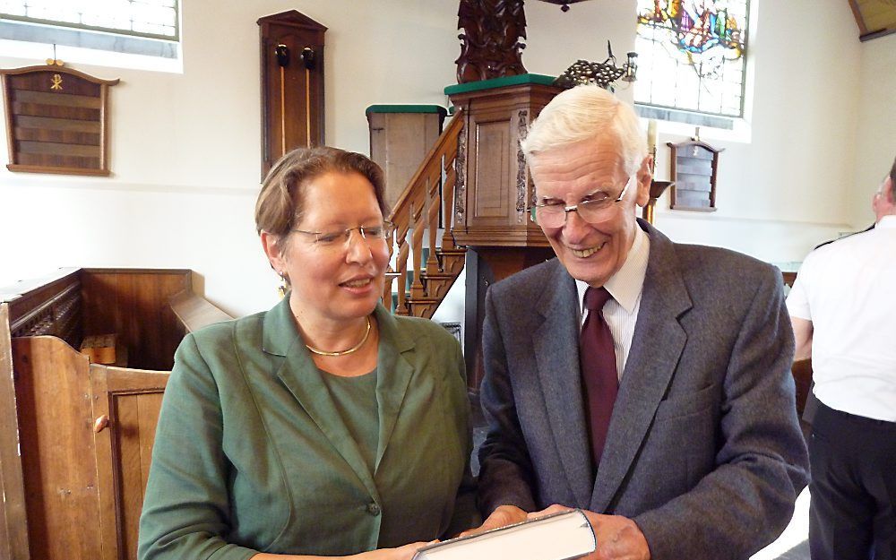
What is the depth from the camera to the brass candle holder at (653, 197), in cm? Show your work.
Edge pixels: (665, 180), (644, 219)
Actual size parallel to the image plane ≈ 37.3 cm
Size in the image = √((665 - 644)² + (219 - 180)²) = 44 px
Focal length ≈ 620 px
Distance = focal length × actual size / size in the image = 620 × 37.3 / 44 = 525.6 cm
